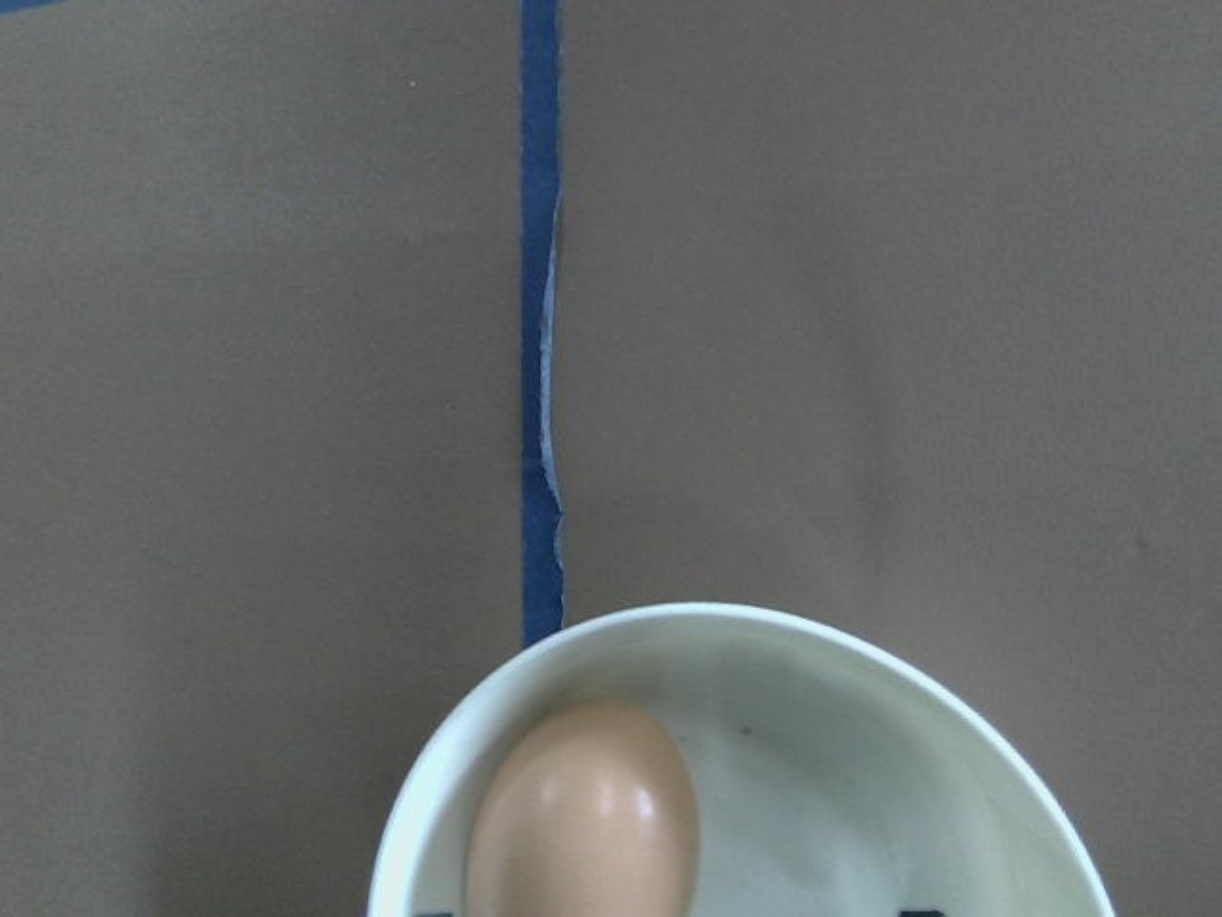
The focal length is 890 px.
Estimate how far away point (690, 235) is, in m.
0.198
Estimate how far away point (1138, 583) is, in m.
0.171
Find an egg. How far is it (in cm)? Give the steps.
Position in the image: (587, 822)
Endpoints: (480, 809), (695, 809)
Span in pixels = 695 − 480 = 215 px
True span ≈ 4.0 cm
Depth = focal length × true span / span in pixels = 890 × 4.0 / 215 = 16.6 cm
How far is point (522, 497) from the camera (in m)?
0.205
